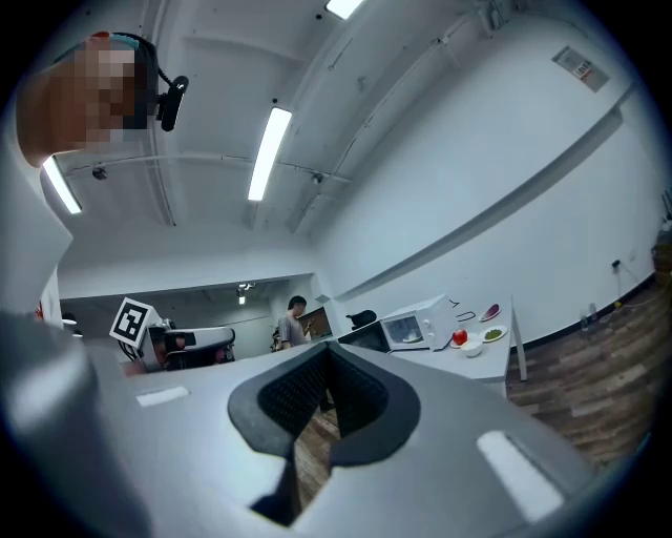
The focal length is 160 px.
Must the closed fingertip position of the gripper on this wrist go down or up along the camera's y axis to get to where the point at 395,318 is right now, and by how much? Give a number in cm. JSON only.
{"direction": "down", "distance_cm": 28.8}

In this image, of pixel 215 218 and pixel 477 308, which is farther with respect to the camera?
pixel 215 218

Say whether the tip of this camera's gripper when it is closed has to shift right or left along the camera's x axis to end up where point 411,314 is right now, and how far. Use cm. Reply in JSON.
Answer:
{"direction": "right", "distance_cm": 44.9}

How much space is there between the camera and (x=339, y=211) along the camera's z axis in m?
2.757

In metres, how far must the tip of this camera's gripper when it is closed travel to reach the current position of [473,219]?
1.794

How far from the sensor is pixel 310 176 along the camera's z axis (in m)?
2.381

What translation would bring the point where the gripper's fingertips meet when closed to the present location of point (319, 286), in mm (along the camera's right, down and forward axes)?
(-315, 358, 3092)

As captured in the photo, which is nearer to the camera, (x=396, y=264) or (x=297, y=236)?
(x=396, y=264)

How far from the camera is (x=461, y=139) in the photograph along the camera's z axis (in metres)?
1.098

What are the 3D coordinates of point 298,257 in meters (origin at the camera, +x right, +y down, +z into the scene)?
(-0.773, -0.172, 3.278)

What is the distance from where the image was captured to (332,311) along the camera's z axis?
3.140 m

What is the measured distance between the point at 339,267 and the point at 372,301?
84.6 centimetres

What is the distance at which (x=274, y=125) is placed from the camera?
114.8cm

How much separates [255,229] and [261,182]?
1.501 meters

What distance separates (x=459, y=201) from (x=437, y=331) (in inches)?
52.30

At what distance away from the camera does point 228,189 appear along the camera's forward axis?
214.5cm

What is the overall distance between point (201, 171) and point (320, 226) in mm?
2345

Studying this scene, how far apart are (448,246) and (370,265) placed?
1.110 metres

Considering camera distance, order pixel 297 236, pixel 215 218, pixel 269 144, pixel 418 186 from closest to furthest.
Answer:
pixel 269 144 → pixel 418 186 → pixel 215 218 → pixel 297 236

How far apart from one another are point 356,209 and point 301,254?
5.072ft

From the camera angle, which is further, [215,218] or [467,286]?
[215,218]

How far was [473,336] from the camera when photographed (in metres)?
0.646

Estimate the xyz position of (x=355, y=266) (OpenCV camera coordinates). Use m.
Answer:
(0.327, 0.004, 2.593)

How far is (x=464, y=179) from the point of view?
118.9 cm

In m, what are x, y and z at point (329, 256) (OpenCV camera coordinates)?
(-0.127, -0.184, 3.150)

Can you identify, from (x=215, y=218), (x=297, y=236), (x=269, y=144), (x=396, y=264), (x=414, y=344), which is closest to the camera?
(x=414, y=344)

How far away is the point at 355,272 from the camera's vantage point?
102.65 inches
